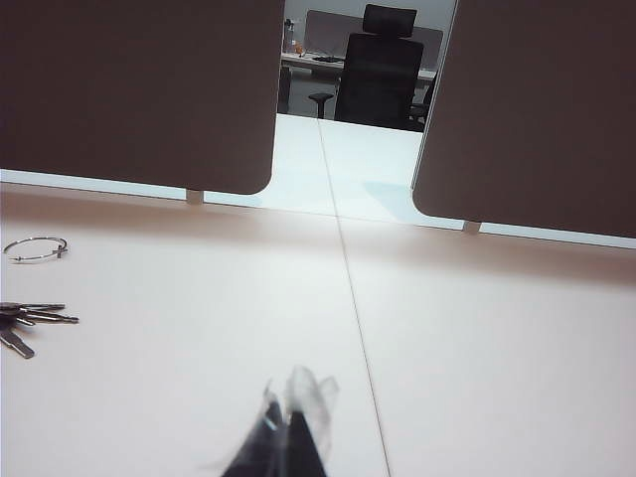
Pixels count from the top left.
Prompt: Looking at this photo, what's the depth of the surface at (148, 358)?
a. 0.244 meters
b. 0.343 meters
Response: b

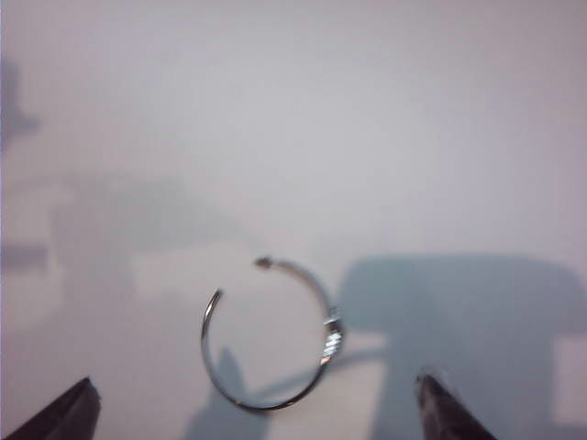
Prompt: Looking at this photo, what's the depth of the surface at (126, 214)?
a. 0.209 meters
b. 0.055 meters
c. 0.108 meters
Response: a

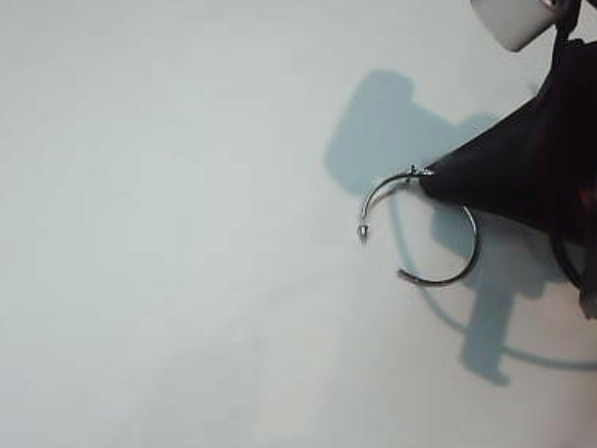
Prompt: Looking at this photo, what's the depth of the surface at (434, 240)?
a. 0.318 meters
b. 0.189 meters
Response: a

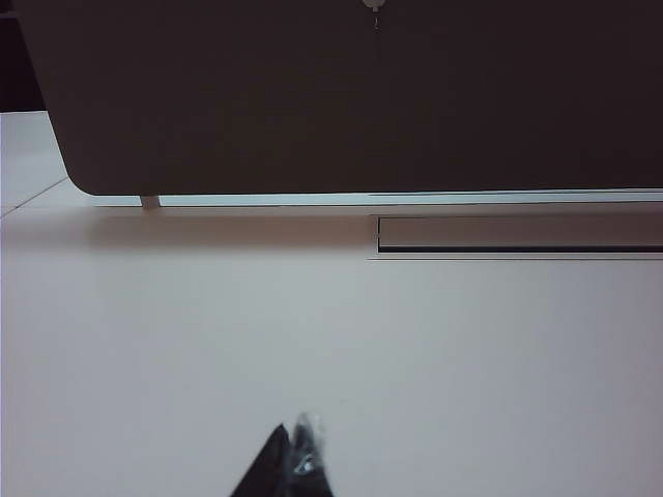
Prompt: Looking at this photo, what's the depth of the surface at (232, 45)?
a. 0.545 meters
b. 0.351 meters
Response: a

